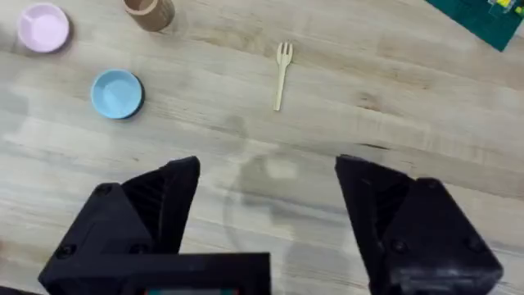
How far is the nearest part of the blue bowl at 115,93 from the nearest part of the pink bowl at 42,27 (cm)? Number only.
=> 7.7
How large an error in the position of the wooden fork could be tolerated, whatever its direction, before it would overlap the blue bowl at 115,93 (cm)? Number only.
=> 20.9
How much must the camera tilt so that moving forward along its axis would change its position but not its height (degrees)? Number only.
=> 89
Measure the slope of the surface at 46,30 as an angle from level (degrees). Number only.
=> 2
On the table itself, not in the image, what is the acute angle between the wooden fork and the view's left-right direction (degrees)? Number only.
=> 86
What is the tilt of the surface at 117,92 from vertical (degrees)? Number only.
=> 90
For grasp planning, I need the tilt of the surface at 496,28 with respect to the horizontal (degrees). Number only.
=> 3
